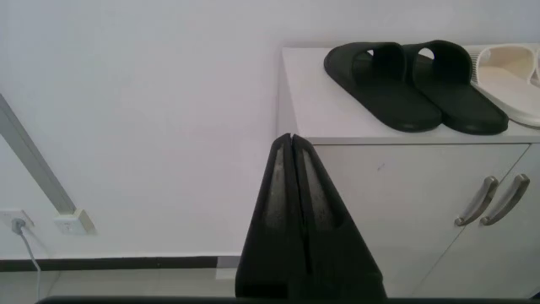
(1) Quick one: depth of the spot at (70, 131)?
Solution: 63.6 centimeters.
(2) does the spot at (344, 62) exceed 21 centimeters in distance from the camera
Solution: Yes.
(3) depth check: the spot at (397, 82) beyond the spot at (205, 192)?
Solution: No.
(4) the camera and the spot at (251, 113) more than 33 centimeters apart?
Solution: Yes.
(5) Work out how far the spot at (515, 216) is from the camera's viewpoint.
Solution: 41.6 centimeters.
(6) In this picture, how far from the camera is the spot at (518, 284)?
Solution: 59.0 centimeters.
